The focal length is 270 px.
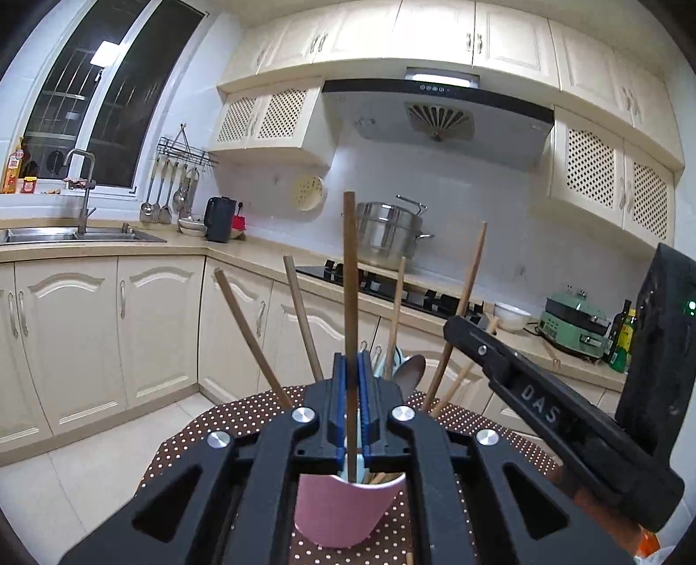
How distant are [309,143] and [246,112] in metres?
0.490

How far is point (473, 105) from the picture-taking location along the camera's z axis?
664 millimetres

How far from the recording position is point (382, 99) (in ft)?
2.685

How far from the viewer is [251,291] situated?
0.904 metres

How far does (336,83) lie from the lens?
82.1 centimetres

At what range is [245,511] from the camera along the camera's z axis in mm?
42

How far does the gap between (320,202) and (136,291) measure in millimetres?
960

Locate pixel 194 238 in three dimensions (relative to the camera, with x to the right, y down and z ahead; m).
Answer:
(-0.716, -0.210, 1.122)

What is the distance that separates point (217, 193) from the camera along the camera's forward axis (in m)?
1.513

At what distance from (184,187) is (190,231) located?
0.313 metres

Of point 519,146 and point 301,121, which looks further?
point 301,121

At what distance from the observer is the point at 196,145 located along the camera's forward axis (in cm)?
125.0

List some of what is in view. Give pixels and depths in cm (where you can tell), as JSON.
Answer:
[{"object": "brown polka-dot table", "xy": [240, 417], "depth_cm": 28.0}, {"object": "sink", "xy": [76, 235]}, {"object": "green appliance", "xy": [572, 324], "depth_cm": 62.3}, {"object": "pink cup", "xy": [346, 510], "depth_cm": 12.8}, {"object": "metal spoon", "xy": [410, 373]}]

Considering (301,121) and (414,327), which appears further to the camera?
(301,121)

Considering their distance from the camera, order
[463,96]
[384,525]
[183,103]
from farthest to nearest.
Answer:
1. [183,103]
2. [463,96]
3. [384,525]

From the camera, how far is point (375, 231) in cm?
92.4

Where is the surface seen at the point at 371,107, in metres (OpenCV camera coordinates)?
(0.089, -0.687, 0.909)

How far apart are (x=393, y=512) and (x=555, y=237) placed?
1210mm
